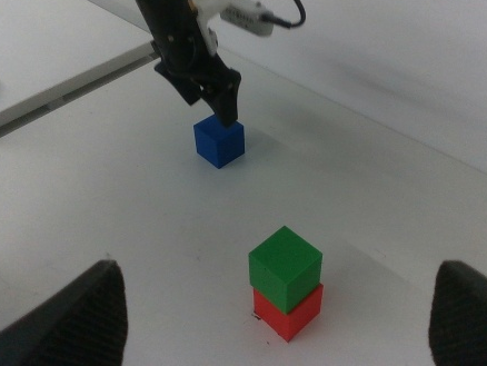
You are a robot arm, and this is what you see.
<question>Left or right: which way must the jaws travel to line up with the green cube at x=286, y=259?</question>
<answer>Right.</answer>
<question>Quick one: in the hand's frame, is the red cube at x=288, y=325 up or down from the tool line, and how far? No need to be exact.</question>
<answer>24 centimeters down.</answer>
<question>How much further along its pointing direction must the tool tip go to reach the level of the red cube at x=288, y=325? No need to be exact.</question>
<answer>~31 centimeters.</answer>
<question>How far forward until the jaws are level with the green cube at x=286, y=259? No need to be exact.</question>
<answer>~30 centimeters.</answer>
